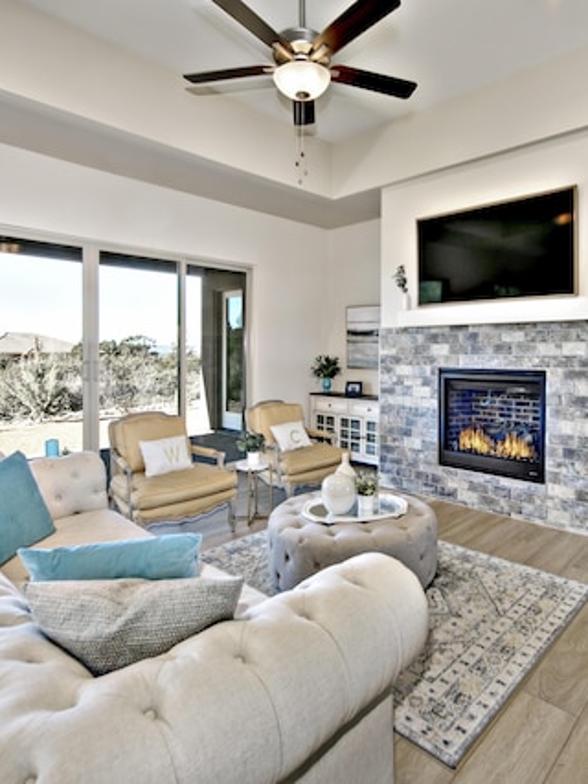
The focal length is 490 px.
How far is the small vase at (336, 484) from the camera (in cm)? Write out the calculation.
Edge pixels: (343, 453), (347, 514)
Actual span ≈ 36.6 cm
Span in the image = √((347 - 343)² + (514 - 453)²) = 61 px
Depth = focal length · actual span / span in the image = 490 · 36.6 / 61 = 294.0 cm
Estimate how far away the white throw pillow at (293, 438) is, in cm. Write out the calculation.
Edge pixels: (274, 439), (306, 431)
Actual span ≈ 32.2 cm
Span in the image = √((306 - 274)² + (439 - 431)²) = 33 px
Depth = focal length · actual span / span in the image = 490 · 32.2 / 33 = 478.1 cm
